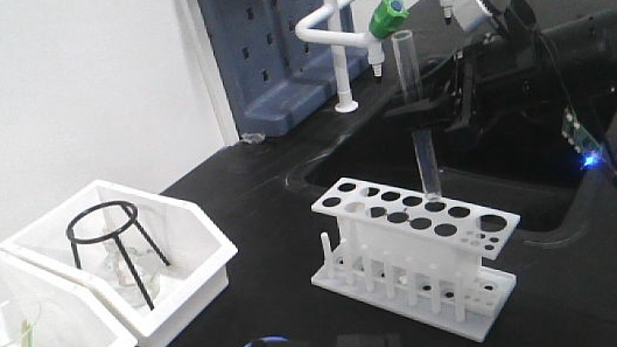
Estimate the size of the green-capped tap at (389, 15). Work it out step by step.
Physical span: about 5.5 cm
Edge pixels: (375, 35), (400, 0)
Span in the image = sqrt((400 - 375)^2 + (35 - 0)^2) = 43 px
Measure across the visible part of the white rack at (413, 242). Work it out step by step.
Physical span: about 13.2 cm
Edge pixels: (397, 314), (424, 199)
Span in the image = sqrt((424 - 397)^2 + (314 - 199)^2) = 118 px
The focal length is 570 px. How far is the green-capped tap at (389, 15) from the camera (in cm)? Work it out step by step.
Depth = focal length * physical span / span in the image = 570 * 5.5 / 43 = 72.9 cm
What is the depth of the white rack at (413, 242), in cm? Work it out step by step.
Depth = focal length * physical span / span in the image = 570 * 13.2 / 118 = 63.8 cm
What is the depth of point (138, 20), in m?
0.85
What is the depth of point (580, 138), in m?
0.43
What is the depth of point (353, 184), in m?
0.70
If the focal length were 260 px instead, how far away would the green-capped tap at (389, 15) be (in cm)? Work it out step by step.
Depth = focal length * physical span / span in the image = 260 * 5.5 / 43 = 33.3 cm
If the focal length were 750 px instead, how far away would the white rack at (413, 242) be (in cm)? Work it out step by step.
Depth = focal length * physical span / span in the image = 750 * 13.2 / 118 = 83.9 cm
